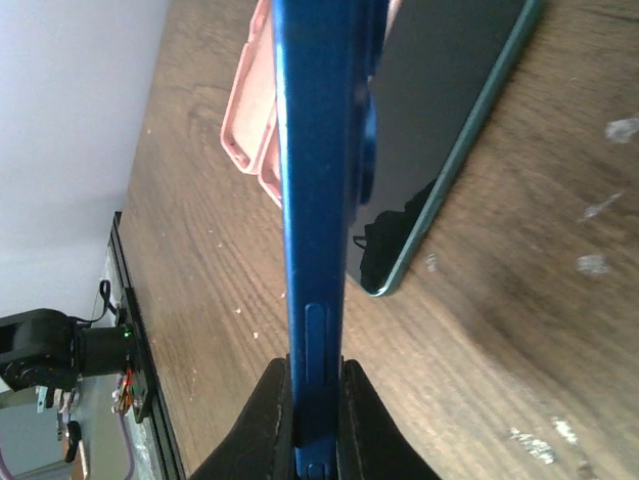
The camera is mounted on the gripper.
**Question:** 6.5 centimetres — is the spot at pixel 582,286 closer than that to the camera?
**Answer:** no

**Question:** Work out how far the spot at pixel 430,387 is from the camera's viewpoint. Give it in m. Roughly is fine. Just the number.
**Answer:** 0.18

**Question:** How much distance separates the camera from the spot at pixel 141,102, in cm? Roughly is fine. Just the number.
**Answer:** 67

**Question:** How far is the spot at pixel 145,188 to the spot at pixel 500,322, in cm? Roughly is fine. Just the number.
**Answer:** 55

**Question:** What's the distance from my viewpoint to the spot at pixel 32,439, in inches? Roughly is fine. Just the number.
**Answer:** 117

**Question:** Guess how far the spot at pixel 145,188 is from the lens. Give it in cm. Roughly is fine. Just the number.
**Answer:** 58

